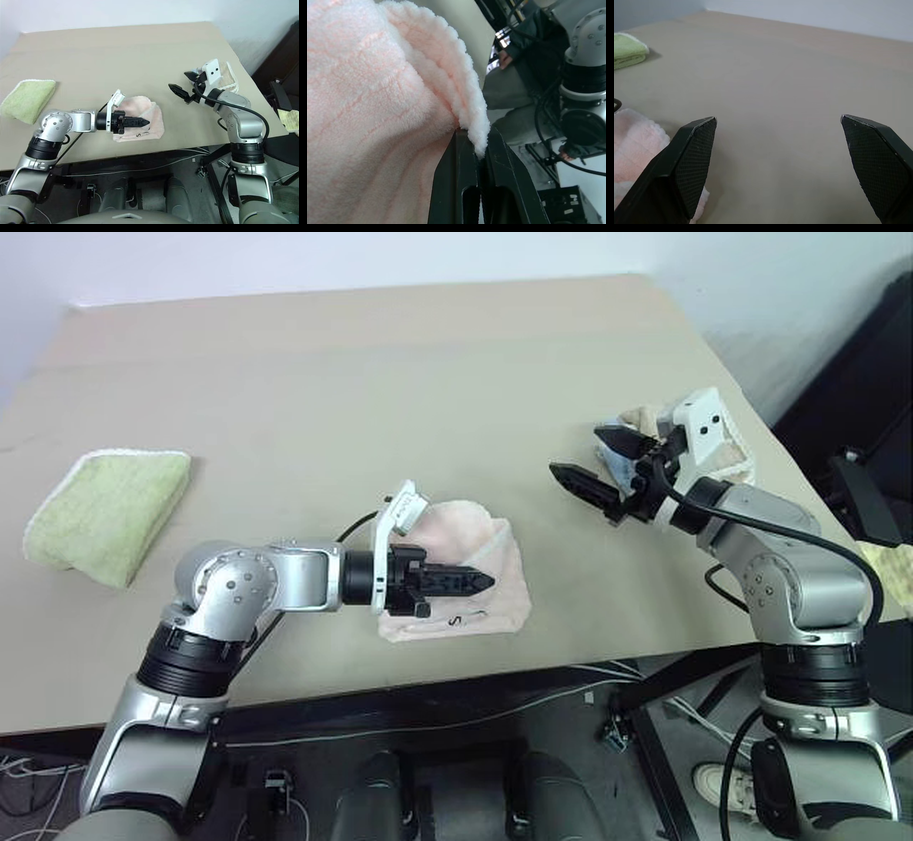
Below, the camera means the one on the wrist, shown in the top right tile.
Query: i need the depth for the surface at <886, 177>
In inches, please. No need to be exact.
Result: 3 in
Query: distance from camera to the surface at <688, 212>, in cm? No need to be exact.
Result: 7 cm
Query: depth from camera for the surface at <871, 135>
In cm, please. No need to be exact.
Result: 8 cm
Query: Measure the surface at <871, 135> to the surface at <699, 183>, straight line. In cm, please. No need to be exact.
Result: 7 cm
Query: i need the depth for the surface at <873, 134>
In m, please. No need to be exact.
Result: 0.07 m
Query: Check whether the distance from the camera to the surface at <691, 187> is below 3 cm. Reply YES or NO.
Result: NO
